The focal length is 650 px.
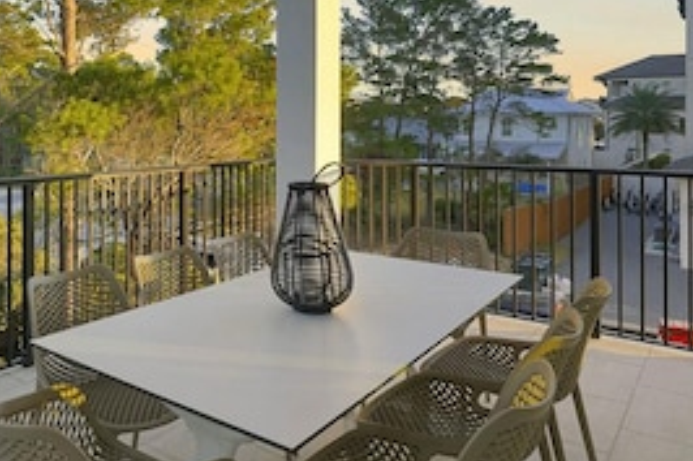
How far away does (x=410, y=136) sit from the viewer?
1230 centimetres

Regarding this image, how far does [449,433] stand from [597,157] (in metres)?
12.0

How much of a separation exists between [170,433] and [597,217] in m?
2.43

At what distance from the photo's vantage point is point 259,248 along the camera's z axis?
9.82 ft

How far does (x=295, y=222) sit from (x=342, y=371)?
0.54 meters

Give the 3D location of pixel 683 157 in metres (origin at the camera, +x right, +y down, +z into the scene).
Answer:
(5.14, -1.36, 12.13)

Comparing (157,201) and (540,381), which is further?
(157,201)

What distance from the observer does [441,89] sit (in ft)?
40.1

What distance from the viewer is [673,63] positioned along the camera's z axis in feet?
39.0

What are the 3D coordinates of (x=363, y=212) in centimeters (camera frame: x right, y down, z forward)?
(7, -19, 562)

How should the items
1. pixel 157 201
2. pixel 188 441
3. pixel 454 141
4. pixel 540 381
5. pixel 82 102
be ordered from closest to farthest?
pixel 540 381 → pixel 188 441 → pixel 157 201 → pixel 82 102 → pixel 454 141

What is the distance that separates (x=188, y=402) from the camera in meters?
1.35

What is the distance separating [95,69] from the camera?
21.6 feet

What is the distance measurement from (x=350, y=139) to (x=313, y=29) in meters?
7.60

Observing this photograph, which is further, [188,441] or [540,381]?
[188,441]

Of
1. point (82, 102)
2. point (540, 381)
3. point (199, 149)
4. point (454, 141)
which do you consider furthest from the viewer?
point (454, 141)

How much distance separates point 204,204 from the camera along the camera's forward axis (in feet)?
16.4

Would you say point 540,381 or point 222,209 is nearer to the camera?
point 540,381

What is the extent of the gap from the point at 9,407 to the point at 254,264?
5.27ft

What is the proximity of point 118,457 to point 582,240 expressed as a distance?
35.1 feet

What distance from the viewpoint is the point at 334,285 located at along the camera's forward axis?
202 cm

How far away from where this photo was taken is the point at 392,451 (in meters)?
1.75

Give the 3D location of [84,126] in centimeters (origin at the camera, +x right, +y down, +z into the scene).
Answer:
(-281, -110, 645)
